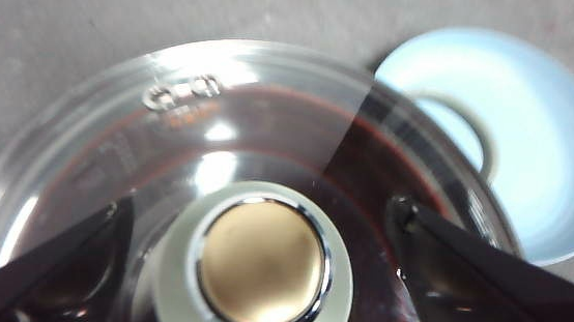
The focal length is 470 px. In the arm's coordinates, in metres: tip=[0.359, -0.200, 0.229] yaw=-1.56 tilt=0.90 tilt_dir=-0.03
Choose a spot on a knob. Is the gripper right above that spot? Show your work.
Knob: pixel (261, 265)
Going straight down, the gripper lands at: (257, 236)
Offset right in the image ~ 0.001 m
Offset up in the image ~ -0.009 m
Image right, in the arm's axes = (cos(yaw), sin(yaw)) = (cos(-1.56), sin(-1.56)) = (0.011, -1.000)
Image up, in the arm's axes = (-sin(yaw), cos(yaw)) = (1.000, 0.011)
Move = offset right * image right + offset up * image up = 0.001 * (0.011, -1.000) + (-0.009) * (1.000, 0.011) = (-0.009, -0.001) m
Goal = tip + move = (0.359, -0.200) + (-0.009, -0.001) = (0.350, -0.201) m
Distance to move = sqrt((-0.009)**2 + (-0.001)**2) = 0.009 m
Lined up (within 0.02 m)? 0.009 < 0.02, so yes
